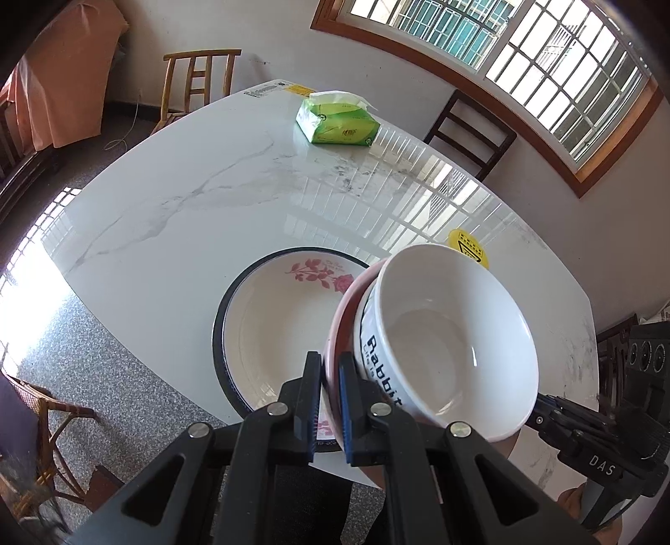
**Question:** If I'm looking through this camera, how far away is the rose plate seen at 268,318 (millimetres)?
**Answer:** 220 millimetres

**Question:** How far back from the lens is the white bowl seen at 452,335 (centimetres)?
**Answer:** 15.4 centimetres

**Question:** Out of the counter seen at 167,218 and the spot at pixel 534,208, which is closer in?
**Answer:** the counter seen at 167,218

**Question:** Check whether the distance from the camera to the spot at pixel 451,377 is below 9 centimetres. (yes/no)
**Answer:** no

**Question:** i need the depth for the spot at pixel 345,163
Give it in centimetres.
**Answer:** 39.2 centimetres

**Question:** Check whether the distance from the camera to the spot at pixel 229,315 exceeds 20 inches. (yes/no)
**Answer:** no

